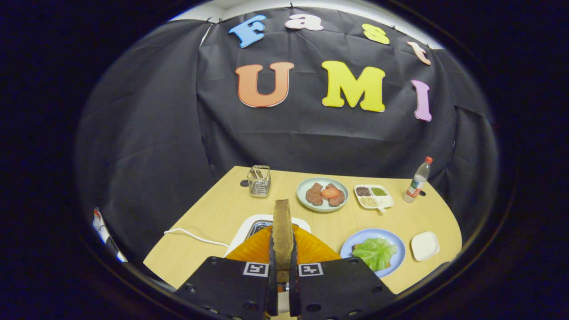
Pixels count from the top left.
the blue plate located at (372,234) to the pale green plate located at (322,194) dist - 26 cm
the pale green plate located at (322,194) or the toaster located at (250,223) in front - The toaster
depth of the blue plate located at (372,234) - 32 cm
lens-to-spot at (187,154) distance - 68 cm
